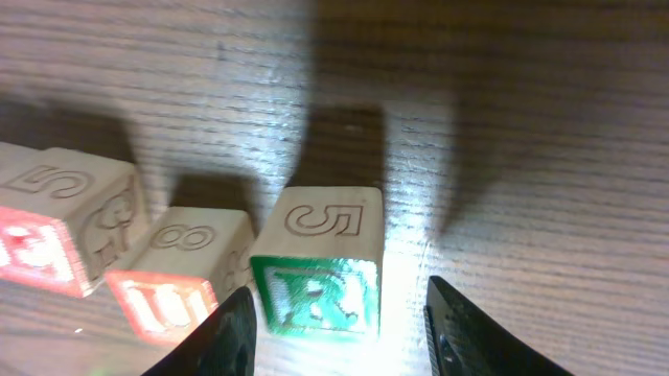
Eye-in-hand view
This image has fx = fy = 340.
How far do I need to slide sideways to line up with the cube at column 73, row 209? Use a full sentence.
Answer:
The sideways correction needed to align the end effector with the cube at column 73, row 209 is 6.7 cm left.
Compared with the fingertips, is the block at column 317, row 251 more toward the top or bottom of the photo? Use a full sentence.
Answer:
The block at column 317, row 251 is nearer the top of the photo than the fingertips.
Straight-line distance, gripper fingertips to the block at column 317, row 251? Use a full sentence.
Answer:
From the end effector fingertips to the block at column 317, row 251 it is 2.8 cm.
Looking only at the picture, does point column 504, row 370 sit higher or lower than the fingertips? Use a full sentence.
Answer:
In the picture, point column 504, row 370 appears lower than the fingertips.
